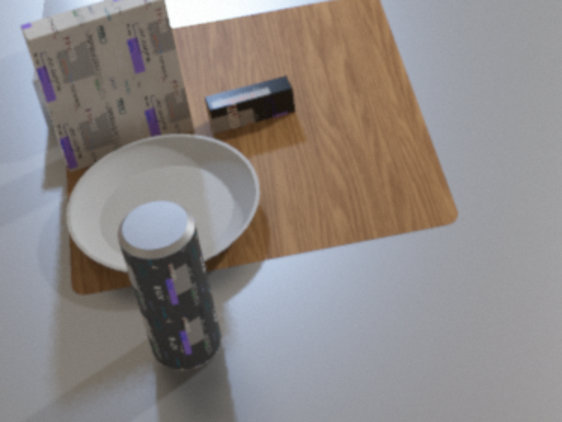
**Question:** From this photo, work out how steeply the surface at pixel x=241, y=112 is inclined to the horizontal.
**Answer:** 90 deg

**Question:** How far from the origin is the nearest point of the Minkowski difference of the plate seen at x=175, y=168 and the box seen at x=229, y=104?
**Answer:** 25 mm

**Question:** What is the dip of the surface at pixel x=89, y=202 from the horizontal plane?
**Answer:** 31 deg

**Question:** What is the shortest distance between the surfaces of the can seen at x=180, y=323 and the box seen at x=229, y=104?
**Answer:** 210 mm

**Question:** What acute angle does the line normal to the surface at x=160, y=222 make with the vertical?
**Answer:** 0 deg

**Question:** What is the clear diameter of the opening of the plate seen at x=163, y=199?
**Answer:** 154 mm

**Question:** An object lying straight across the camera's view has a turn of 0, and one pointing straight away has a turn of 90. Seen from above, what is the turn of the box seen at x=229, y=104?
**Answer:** 16 deg

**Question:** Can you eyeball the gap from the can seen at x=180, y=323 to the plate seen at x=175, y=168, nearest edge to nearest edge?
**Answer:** 33 mm

